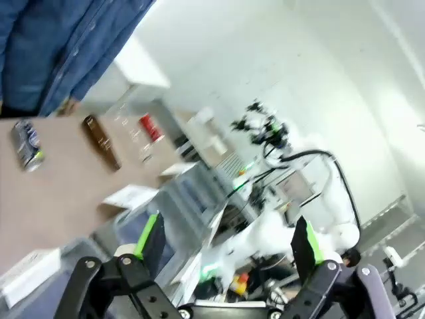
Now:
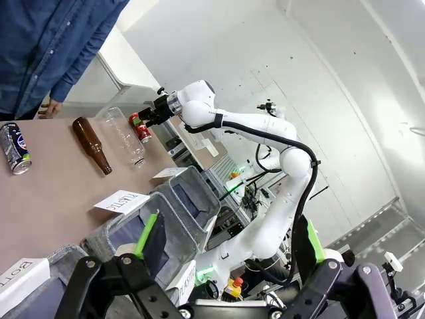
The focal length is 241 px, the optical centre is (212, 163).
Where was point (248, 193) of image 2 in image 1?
[255, 191]
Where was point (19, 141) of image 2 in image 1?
[30, 139]
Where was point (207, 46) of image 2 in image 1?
[215, 44]
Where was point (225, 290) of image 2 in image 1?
[230, 287]
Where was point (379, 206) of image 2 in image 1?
[385, 204]
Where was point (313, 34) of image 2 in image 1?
[320, 31]
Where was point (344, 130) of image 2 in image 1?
[351, 128]
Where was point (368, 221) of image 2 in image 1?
[374, 219]
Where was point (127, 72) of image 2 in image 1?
[137, 70]
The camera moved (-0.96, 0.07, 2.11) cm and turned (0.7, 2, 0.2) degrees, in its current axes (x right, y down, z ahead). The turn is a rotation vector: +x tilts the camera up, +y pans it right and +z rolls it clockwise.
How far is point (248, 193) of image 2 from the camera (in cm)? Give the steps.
Same point in image 1: (255, 191)
Lens distortion: small
Without the rotation = (255, 191) rotated by (-0.7, -2, -0.2) degrees = (247, 194)
Shift in x = 247 - 248 = -1 px, too small to triangulate
Depth by eye ≈ 220.8 cm
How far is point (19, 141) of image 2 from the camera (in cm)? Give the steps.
Same point in image 1: (30, 139)
Lens distortion: too large to triangulate
Depth by eye ≈ 41.0 cm
